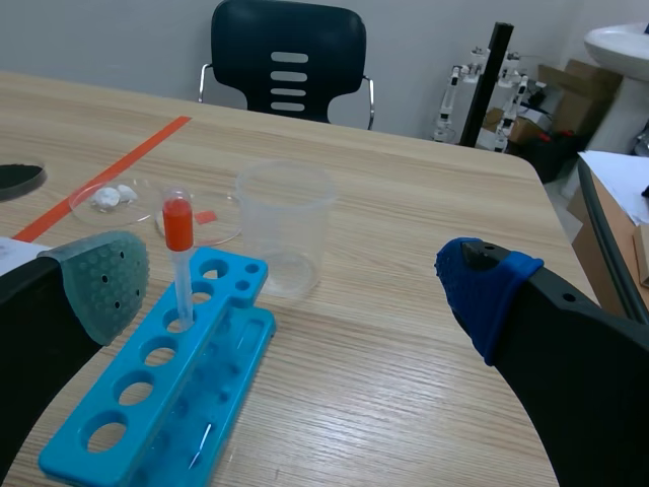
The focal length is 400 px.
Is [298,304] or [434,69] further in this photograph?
[434,69]

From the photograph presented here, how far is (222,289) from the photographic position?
24.1 centimetres

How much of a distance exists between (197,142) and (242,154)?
7.1cm

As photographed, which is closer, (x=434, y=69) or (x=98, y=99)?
(x=98, y=99)

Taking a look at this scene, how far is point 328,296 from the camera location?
0.35 metres

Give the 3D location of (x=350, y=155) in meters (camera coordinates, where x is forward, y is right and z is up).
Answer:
(0.563, 0.027, 0.121)

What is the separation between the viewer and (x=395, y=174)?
532 mm

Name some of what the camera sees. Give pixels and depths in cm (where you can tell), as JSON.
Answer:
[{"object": "clear plastic cup", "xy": [283, 238]}, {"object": "blue tube rack", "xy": [152, 405], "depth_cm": 17.9}, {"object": "dropper", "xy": [177, 254], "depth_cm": 17.5}]

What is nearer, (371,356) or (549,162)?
(371,356)

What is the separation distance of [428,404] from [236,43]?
3.754 feet

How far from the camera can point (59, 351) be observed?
0.09 meters

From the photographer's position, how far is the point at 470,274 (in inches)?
4.06

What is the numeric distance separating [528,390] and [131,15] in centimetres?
132.4

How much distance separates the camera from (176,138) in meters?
0.55

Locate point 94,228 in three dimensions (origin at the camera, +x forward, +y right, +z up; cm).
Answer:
(38.3, -23.0, 1.2)

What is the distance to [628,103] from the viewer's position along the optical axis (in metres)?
1.85

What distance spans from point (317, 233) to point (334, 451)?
150mm

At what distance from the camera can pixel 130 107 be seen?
0.62 m
